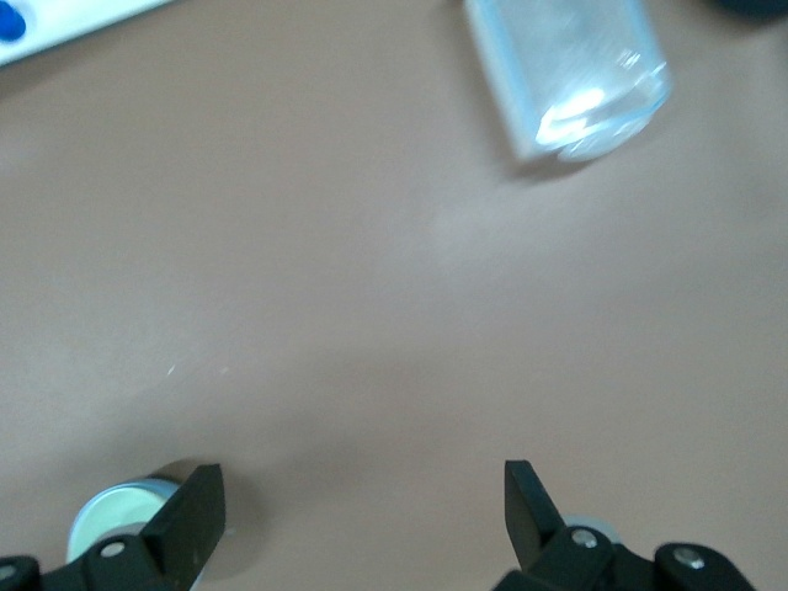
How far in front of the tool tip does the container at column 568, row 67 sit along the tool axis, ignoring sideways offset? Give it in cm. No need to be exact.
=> I'd say 30 centimetres.
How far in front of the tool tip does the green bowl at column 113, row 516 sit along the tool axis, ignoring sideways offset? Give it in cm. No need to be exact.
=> I'd say 29 centimetres.
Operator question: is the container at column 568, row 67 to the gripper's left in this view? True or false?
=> false
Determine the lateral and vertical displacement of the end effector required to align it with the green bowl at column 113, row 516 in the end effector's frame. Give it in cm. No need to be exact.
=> Go 27 centimetres to the left and 19 centimetres down.
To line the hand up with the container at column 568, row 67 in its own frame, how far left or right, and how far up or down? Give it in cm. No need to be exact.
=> The alignment correction needed for the container at column 568, row 67 in the gripper's frame is 17 centimetres to the right and 24 centimetres up.
